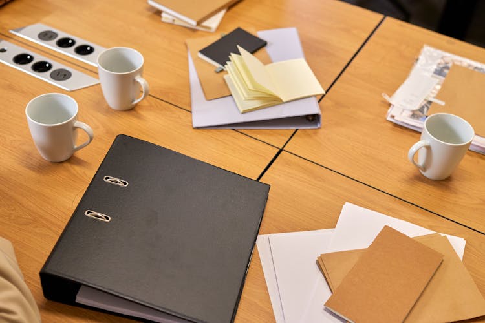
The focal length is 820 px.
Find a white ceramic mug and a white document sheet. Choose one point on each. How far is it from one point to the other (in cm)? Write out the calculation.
White ceramic mug: pixel (55, 126), depth ≈ 126.8 cm
White document sheet: pixel (370, 226), depth ≈ 128.1 cm
Difference across the image ≈ 51.3 cm
Depth difference = 128.1 - 126.8 = 1.3 cm
Straight-line distance = sqrt(difference across the image^2 + depth difference^2) = sqrt(51.3^2 + 1.3^2) = 51.3 cm
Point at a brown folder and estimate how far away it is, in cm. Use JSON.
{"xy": [208, 69], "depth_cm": 151.5}
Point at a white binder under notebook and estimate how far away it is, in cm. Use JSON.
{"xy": [265, 115], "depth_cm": 142.6}
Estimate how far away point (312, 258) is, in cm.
123.2
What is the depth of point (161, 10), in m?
1.655
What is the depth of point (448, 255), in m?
1.243
